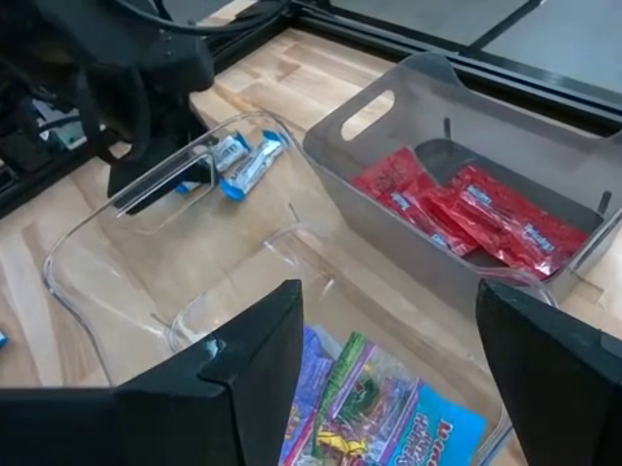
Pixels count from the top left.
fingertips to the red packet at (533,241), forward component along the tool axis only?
approximately 17.0 cm

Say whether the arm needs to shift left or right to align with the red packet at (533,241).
right

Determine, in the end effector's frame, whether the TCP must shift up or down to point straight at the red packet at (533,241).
down

